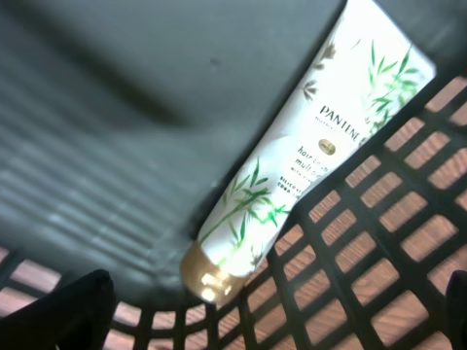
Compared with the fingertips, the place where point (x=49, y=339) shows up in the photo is lower.
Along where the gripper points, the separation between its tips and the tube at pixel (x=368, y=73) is 13 centimetres.
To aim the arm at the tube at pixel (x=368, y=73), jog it 6 centimetres right and 4 centimetres up.
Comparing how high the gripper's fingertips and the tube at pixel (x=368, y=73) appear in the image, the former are lower.
